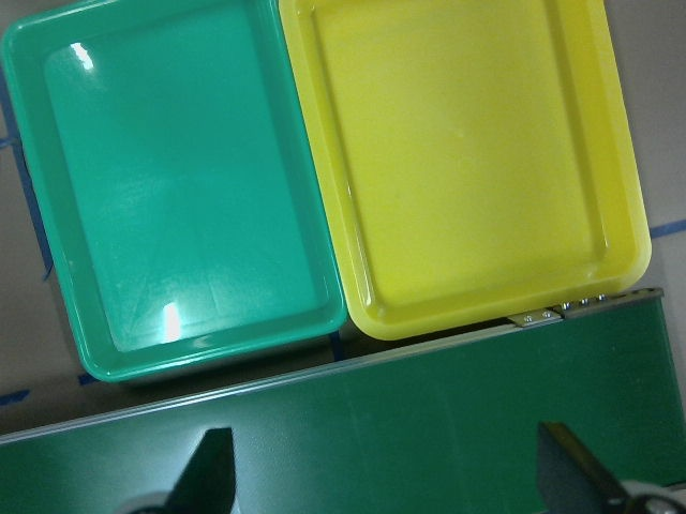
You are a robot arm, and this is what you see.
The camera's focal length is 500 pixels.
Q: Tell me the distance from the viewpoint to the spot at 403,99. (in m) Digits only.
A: 0.445
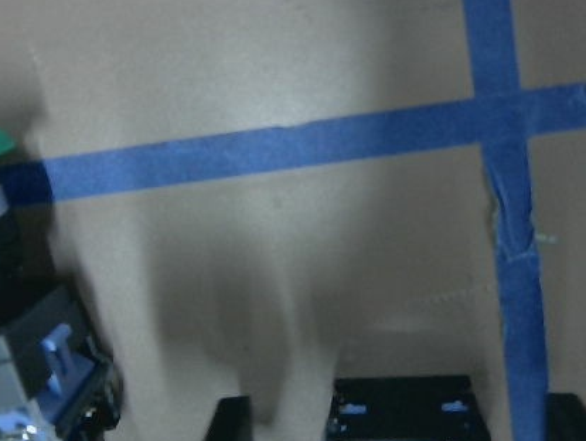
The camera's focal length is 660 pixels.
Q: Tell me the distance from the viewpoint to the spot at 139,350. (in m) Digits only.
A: 0.165
